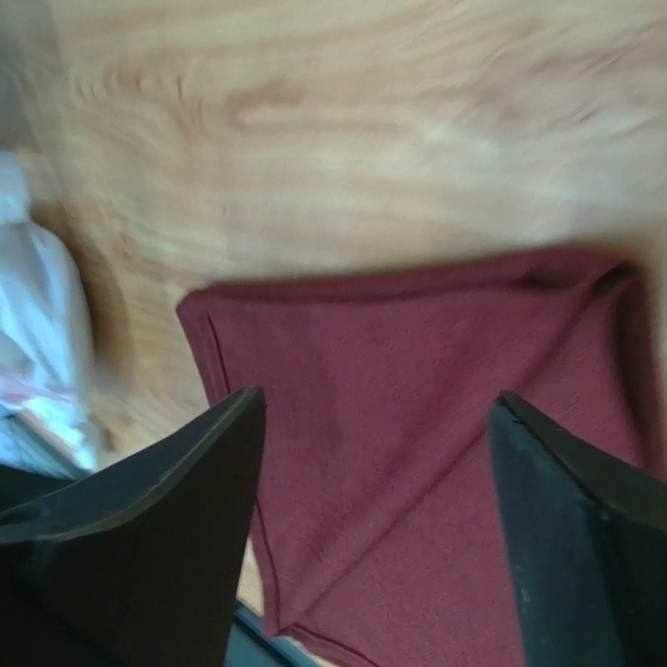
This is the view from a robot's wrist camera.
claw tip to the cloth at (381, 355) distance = 4.5 inches
